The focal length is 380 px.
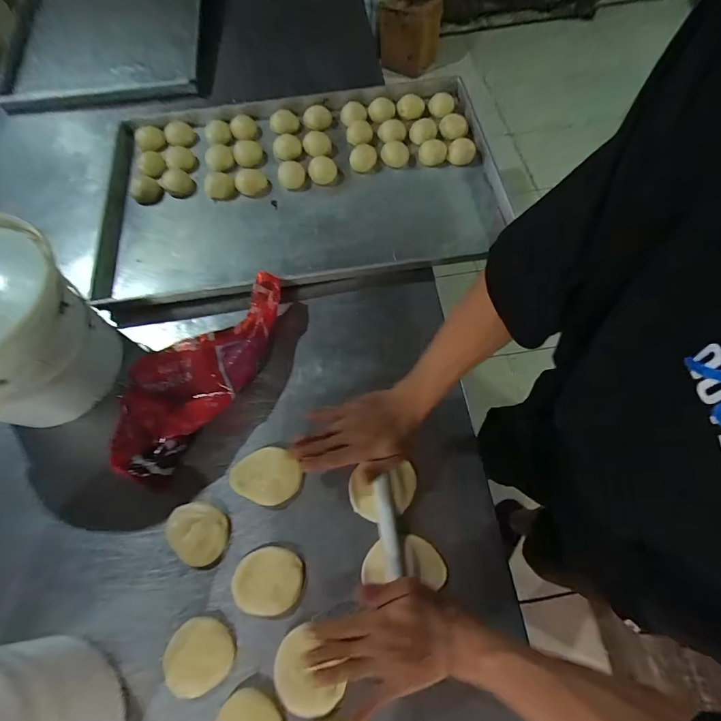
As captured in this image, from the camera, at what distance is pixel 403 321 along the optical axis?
23.57 inches

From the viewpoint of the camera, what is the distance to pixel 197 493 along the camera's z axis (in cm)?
51.8

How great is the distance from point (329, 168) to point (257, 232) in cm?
18.3

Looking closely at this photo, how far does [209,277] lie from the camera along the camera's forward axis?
2.097 feet

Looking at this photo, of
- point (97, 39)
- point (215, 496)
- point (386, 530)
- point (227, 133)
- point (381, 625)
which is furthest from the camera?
point (97, 39)

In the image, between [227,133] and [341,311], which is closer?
[341,311]

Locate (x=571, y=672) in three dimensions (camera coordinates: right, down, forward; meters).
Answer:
(0.175, 0.259, 0.316)

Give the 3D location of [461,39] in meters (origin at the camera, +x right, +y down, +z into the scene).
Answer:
(0.587, -1.876, 2.220)

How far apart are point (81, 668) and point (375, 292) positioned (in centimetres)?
57.4

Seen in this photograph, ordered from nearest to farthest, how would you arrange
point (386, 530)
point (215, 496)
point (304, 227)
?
point (386, 530) < point (215, 496) < point (304, 227)

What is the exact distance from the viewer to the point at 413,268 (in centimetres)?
62.9

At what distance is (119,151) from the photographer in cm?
76.4

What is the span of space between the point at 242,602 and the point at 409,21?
2.412 m

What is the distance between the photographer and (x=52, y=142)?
81.4 cm

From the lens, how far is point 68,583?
0.483 meters

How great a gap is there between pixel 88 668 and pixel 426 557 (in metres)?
0.385

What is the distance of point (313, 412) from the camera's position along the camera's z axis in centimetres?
51.3

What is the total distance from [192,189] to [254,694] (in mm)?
772

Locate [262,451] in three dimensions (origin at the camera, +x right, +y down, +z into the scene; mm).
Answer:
(-134, 125, 522)

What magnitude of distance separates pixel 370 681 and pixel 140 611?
11.37 inches

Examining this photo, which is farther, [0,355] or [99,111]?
[99,111]

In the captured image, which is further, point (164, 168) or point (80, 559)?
point (164, 168)

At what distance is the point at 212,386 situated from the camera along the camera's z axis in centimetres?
52.0
